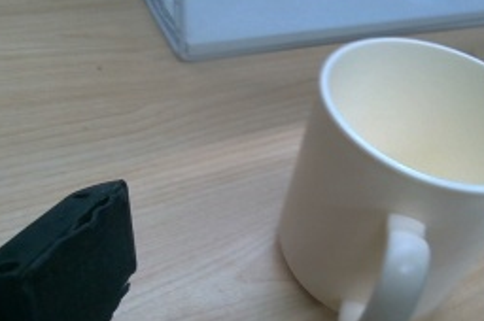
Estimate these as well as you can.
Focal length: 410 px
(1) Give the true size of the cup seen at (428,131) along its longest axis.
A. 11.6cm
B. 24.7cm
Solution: A.
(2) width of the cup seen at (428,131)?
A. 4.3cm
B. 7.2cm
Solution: B.
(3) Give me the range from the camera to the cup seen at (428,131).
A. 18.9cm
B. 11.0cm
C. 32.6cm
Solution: A.
